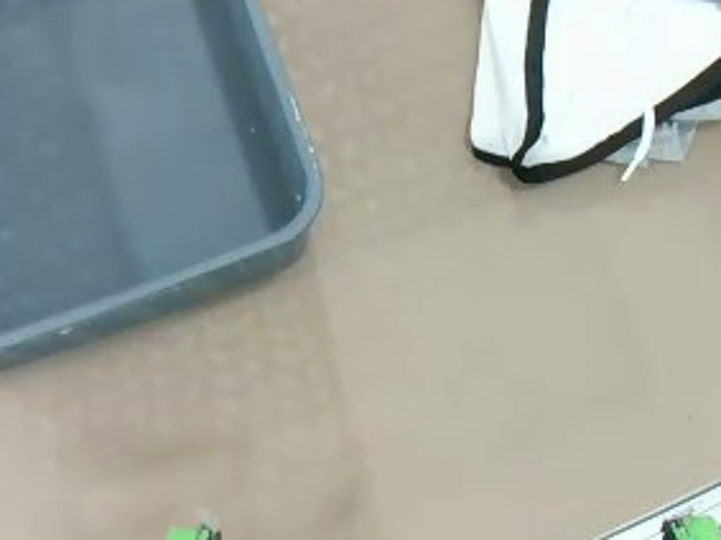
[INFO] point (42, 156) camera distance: 18.8 inches
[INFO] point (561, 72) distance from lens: 17.9 inches
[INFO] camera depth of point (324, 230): 18.9 inches
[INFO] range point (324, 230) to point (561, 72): 5.8 inches
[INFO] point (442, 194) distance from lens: 19.0 inches
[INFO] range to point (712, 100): 18.1 inches
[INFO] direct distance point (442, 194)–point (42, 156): 8.6 inches
